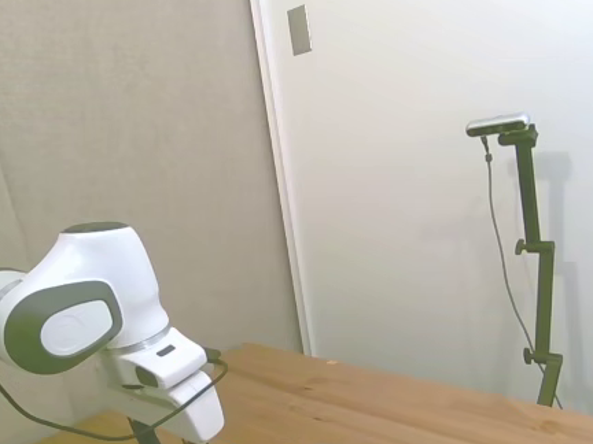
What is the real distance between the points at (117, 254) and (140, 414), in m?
0.217
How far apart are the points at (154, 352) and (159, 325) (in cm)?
3.2
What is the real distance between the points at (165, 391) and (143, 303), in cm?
9.9
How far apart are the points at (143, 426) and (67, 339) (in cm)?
22.5
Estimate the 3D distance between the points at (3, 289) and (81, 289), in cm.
8.2
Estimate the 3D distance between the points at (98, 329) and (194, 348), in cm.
11.1
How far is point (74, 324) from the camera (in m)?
0.522
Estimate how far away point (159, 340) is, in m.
0.612
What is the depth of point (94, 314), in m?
0.534
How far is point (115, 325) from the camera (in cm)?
55.6
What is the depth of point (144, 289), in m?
0.593
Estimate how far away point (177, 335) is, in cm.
63.3
